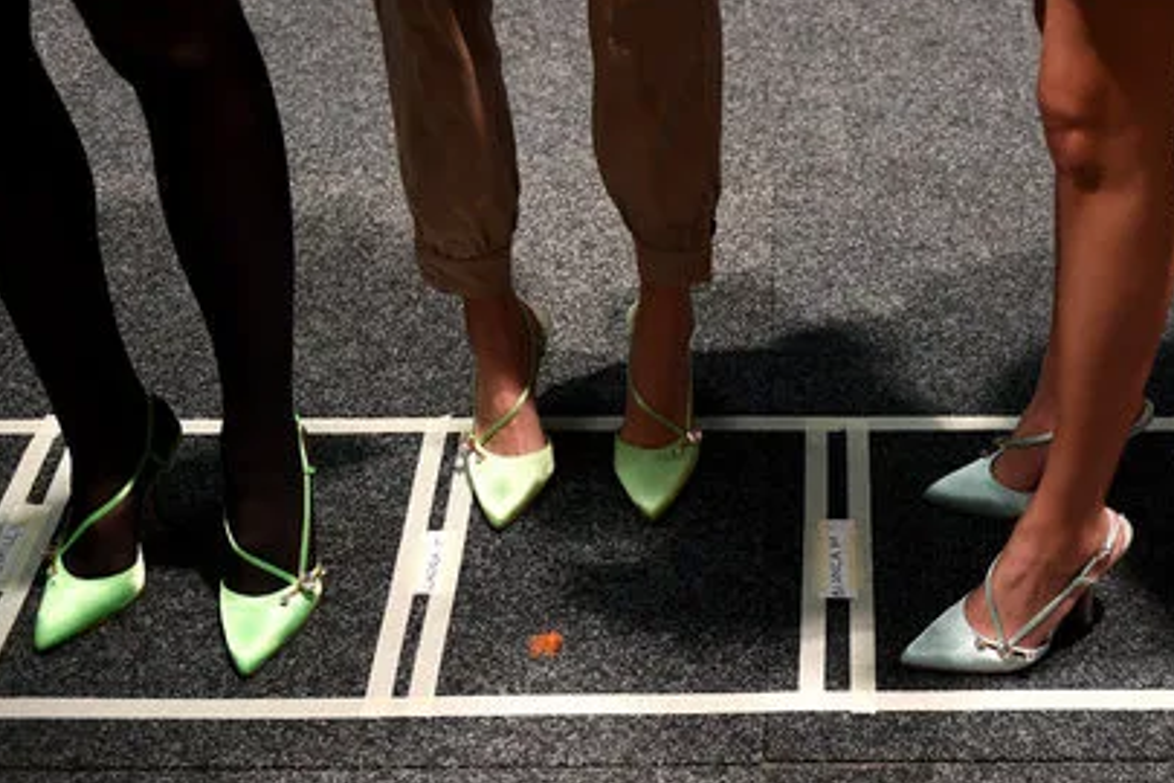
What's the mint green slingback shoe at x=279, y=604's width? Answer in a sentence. The mint green slingback shoe at x=279, y=604 is approximately 80 mm in width.
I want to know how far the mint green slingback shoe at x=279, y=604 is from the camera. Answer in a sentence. From the viewpoint of this photo, the mint green slingback shoe at x=279, y=604 is 2233 mm away.
